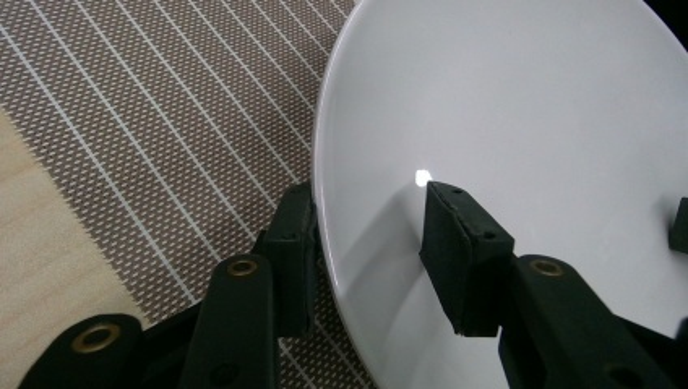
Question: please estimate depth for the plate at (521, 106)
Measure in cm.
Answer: around 13.5 centimetres

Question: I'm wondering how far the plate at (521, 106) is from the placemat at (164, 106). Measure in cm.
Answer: around 13.3 centimetres

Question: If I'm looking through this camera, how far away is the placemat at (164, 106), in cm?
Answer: around 12.7 centimetres

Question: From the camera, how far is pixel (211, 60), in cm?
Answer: around 14.1 centimetres

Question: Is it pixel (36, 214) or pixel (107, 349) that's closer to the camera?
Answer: pixel (107, 349)

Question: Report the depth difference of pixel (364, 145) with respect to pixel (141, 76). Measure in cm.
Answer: around -2.9 centimetres

